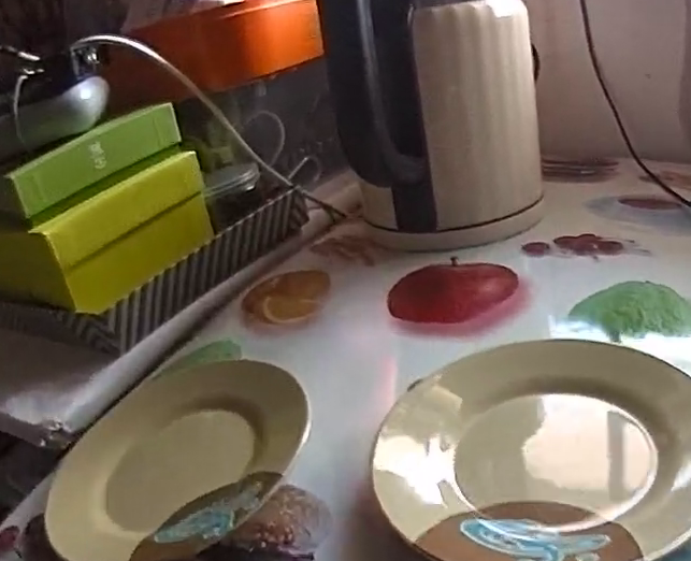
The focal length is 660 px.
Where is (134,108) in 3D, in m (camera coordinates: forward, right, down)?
(0.602, -0.205, -0.172)

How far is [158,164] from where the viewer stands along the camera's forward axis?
0.538m

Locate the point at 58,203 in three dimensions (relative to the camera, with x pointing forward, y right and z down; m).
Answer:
(0.498, -0.232, -0.073)

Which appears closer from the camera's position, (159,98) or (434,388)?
(434,388)

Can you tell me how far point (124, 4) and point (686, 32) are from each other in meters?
0.554

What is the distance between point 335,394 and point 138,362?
0.197 meters

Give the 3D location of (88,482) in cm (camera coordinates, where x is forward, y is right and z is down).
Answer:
(32.2, -14.0, 9.6)

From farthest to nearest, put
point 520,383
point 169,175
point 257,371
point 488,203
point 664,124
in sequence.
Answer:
point 664,124 > point 169,175 > point 488,203 > point 257,371 > point 520,383

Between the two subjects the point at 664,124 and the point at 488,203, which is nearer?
the point at 488,203

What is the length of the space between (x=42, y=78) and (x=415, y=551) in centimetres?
50.1

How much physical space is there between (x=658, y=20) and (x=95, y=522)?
0.598m

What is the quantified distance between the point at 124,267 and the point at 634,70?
0.485 meters

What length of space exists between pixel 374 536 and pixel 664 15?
536 mm

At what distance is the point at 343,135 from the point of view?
0.406 metres

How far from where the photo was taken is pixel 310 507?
0.277 metres

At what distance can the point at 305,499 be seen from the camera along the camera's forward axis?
0.283 metres

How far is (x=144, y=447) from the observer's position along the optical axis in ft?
1.117

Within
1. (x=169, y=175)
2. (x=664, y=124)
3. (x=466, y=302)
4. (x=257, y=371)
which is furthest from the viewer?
(x=664, y=124)

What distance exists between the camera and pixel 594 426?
0.265 m

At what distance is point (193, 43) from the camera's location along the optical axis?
58.7cm

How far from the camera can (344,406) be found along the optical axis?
33.7 centimetres

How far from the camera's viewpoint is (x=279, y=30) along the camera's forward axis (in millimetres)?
596

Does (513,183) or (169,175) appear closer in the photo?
(513,183)
